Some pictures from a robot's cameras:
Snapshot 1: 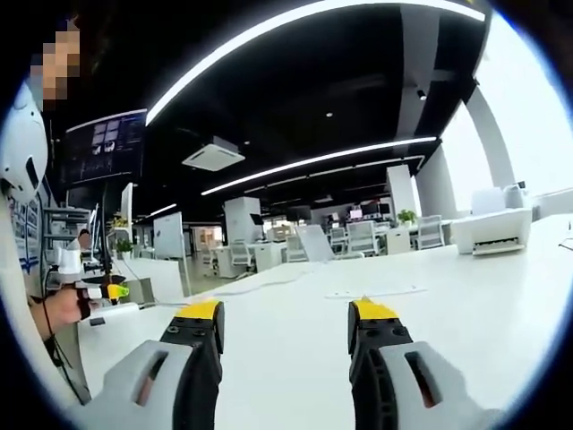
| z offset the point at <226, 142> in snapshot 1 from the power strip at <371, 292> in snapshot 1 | 2.6 meters |
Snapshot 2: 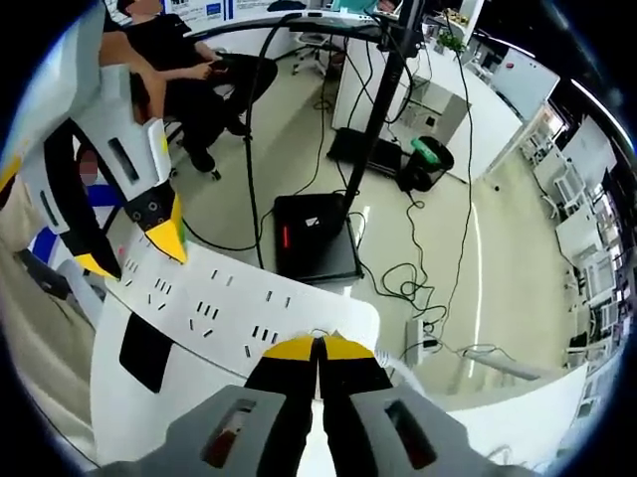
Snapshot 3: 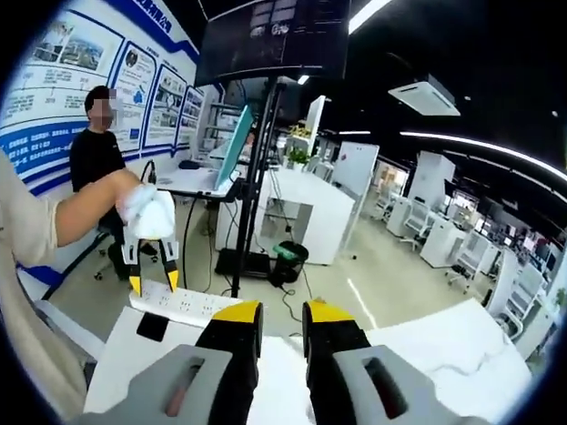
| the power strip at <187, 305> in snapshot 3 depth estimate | 0.3 meters |
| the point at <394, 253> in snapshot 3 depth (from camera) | 2.7 meters |
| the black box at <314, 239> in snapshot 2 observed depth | 0.9 meters |
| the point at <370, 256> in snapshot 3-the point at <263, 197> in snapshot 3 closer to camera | the point at <263, 197> in snapshot 3 |
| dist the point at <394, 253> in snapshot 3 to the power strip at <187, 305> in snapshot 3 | 3.1 meters |
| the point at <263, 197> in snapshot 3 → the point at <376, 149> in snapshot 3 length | 1.3 meters |
